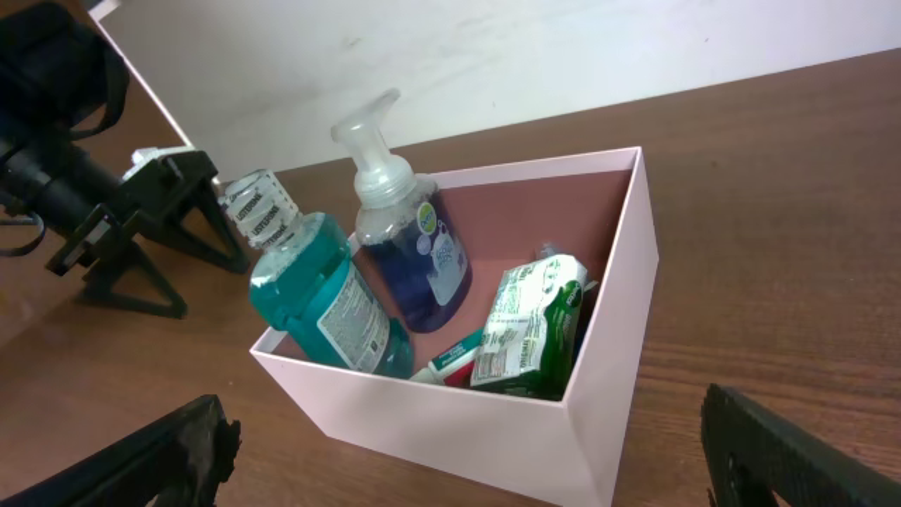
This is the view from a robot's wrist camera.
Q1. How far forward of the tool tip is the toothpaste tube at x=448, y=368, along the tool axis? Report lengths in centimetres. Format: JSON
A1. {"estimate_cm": 16.7}

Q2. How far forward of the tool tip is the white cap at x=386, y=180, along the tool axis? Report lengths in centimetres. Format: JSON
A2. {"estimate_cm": 23.1}

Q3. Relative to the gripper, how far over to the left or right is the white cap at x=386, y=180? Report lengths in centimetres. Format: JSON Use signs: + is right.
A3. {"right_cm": -4.2}

